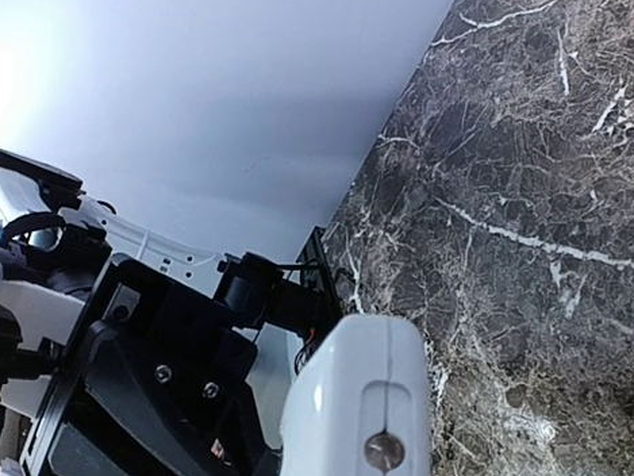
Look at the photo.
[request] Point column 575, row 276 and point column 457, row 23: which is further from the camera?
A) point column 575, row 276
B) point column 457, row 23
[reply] B
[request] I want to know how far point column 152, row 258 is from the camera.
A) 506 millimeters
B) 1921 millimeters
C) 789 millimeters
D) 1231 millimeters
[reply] A
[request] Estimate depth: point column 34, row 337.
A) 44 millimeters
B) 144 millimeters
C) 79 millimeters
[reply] B
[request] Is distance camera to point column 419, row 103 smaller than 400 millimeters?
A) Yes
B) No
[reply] B
